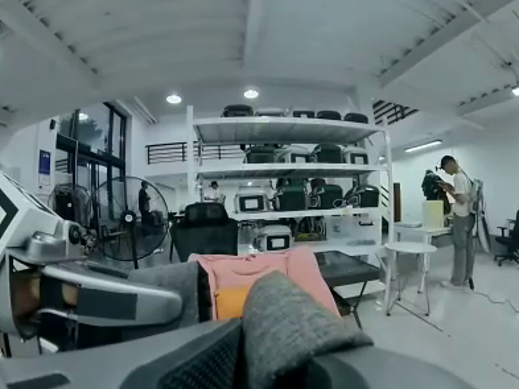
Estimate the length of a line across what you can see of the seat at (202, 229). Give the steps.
Physical size: about 51.9 cm
Edge pixels: (171, 234), (237, 225)
Size in the image = sqrt((237 - 171)^2 + (234 - 225)^2) = 67 px
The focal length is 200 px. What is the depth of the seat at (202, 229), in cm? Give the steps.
Depth = focal length * physical size / size in the image = 200 * 51.9 / 67 = 154.9 cm
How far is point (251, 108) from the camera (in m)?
1.860
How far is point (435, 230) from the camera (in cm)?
184.0
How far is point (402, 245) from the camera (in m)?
1.702
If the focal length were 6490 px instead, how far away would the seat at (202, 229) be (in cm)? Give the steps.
Depth = focal length * physical size / size in the image = 6490 * 51.9 / 67 = 5027.3 cm
